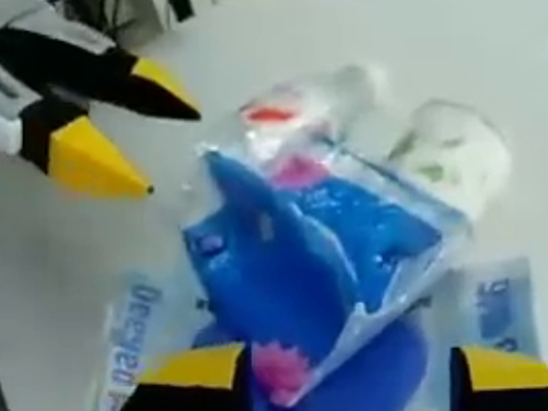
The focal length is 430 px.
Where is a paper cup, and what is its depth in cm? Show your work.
Position in the image: (450, 152)
Endpoints: (410, 126), (504, 185)
Apparent size = sqrt((504 - 410)**2 + (185 - 126)**2) = 111 px
Real size ~ 6.1 cm
Depth = focal length * real size / apparent size = 430 * 6.1 / 111 = 23.6 cm
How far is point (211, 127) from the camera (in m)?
0.369
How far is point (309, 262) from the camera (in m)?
0.176
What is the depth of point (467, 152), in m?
0.215
